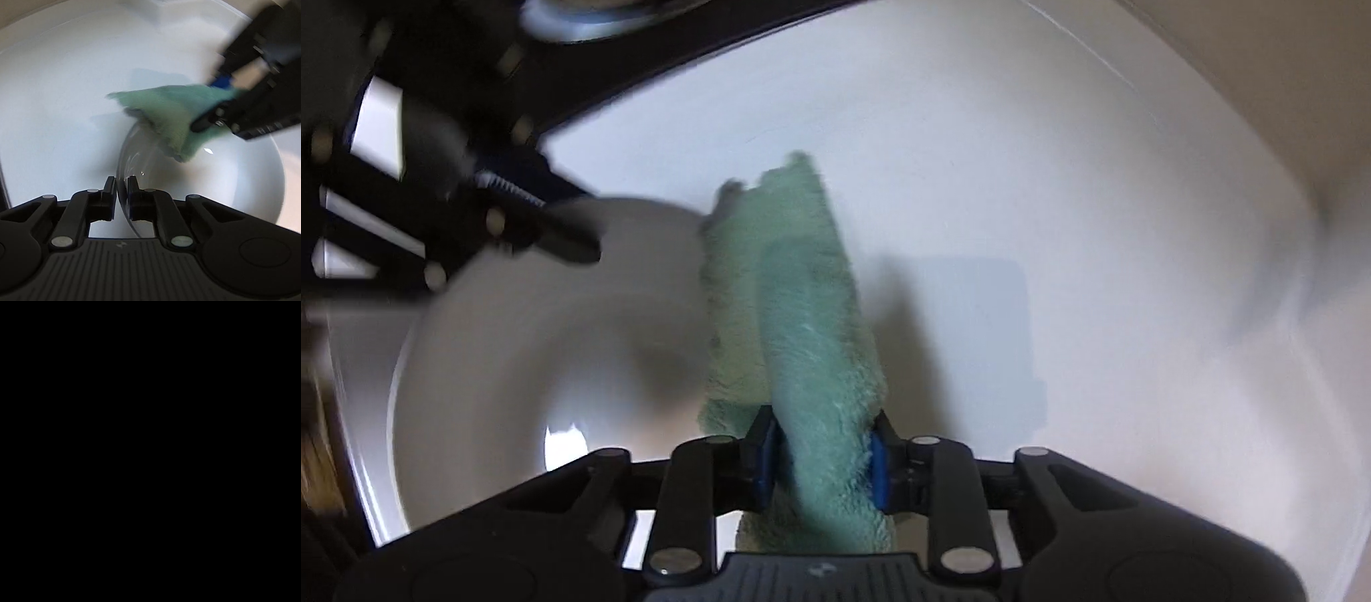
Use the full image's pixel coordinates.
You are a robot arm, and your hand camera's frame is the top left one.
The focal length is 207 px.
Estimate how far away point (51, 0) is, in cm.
35.2
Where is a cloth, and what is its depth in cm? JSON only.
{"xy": [167, 117], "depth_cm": 19.7}
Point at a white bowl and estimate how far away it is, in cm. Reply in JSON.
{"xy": [246, 188], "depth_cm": 18.8}
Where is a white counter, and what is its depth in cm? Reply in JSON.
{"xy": [57, 87], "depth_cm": 30.6}
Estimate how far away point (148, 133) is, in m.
0.20
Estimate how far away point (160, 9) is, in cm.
34.9
